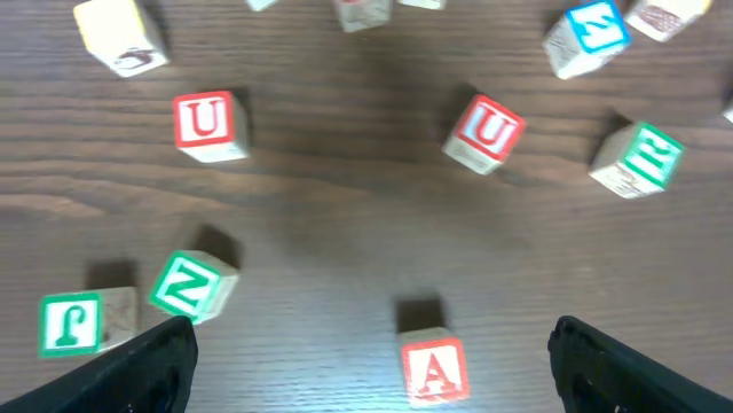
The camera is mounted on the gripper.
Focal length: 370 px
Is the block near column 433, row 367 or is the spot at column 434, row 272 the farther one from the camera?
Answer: spot at column 434, row 272
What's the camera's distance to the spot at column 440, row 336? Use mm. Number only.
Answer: 195
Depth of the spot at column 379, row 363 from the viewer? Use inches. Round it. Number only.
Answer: 8
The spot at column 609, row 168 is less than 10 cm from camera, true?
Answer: no
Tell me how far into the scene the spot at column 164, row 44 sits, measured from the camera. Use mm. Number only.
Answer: 237
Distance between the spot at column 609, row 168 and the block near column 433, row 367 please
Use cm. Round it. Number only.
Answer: 15
